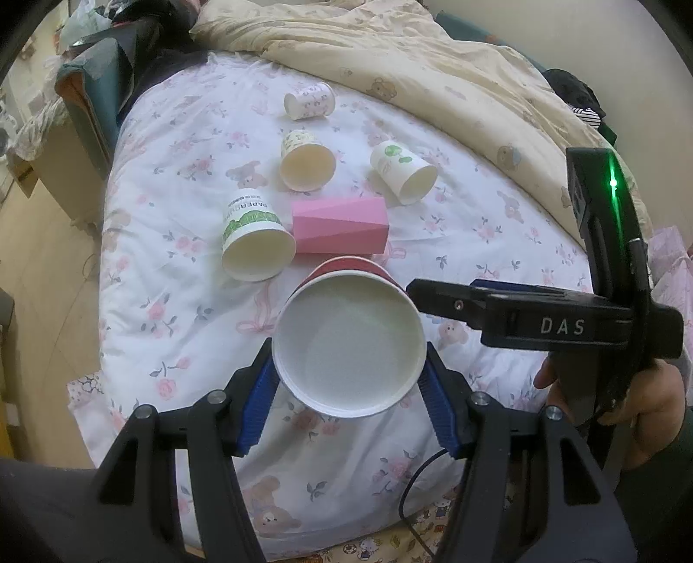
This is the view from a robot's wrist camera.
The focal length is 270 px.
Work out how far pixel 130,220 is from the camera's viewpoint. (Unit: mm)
242
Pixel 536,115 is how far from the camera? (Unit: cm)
47.9
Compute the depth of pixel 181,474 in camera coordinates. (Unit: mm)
147
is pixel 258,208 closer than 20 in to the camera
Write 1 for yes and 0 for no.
1
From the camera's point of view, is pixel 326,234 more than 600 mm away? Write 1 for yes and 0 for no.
0
